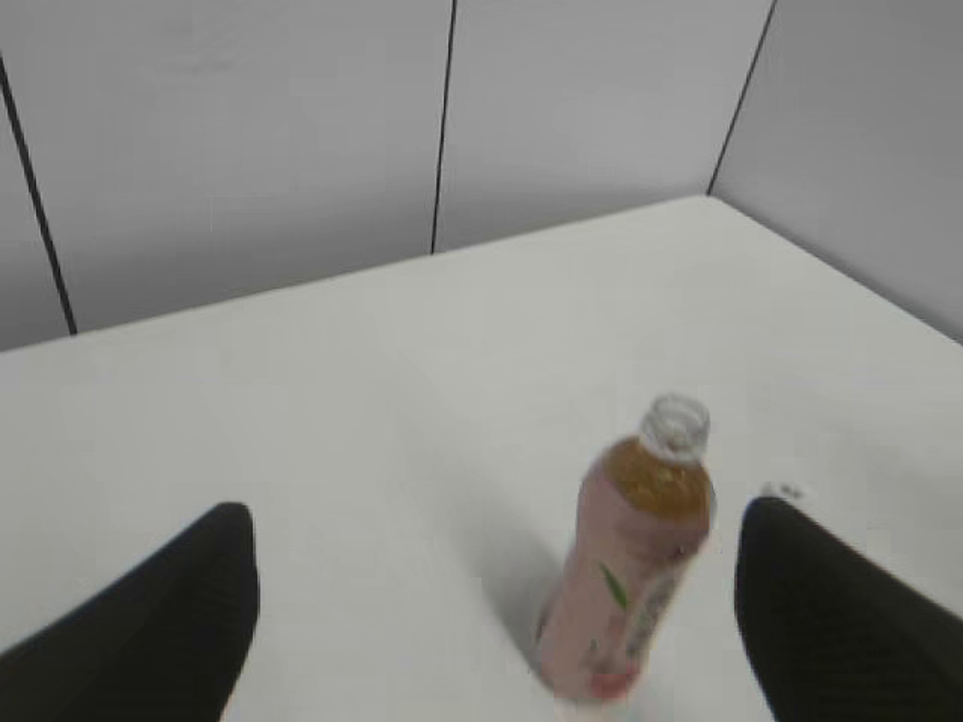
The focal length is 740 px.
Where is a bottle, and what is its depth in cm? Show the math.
Pixel: (647, 500)
Opposite edges: (576, 533), (686, 566)
Size in the image = √((686 − 576)² + (566 − 533)²) = 115 px
Real size ≈ 5.2 cm
Distance from the camera = focal length × real size / size in the image = 740 × 5.2 / 115 = 33.5 cm
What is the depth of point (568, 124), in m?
0.83
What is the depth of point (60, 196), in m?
0.62
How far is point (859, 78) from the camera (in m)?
0.80
